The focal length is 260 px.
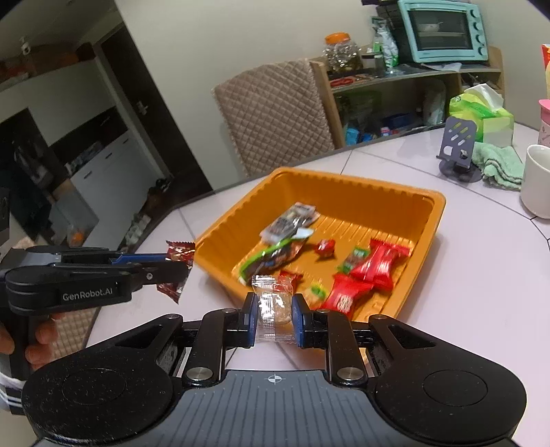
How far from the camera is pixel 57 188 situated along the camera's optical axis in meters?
1.636

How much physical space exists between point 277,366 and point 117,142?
2.919 meters

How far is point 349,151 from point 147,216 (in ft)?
7.884

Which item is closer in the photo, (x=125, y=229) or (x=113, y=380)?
(x=113, y=380)

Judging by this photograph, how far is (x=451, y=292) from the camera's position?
230mm

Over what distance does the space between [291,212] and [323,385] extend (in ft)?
1.131

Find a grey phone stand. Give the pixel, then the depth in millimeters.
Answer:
(459, 148), 313 millimeters

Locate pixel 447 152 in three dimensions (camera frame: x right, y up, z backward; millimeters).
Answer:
(303, 150, -362)

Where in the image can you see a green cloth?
(500, 165)

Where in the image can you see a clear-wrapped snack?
[273, 303]

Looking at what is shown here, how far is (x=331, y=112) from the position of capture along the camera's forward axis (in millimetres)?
877

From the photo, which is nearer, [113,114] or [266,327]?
[266,327]

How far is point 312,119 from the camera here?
1.001 metres

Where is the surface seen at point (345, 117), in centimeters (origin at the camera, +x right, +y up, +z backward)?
(33.5, 57.2, -109.7)

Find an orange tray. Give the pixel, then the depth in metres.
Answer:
[347,181], 0.328 metres

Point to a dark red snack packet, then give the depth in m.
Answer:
(177, 254), 0.213 m

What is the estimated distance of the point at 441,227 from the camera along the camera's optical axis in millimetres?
296

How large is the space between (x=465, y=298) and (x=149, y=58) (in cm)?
150.7

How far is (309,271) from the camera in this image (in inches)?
12.82

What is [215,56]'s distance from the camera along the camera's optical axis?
997 mm

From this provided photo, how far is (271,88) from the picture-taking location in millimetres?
937

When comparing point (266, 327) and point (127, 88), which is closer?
point (266, 327)
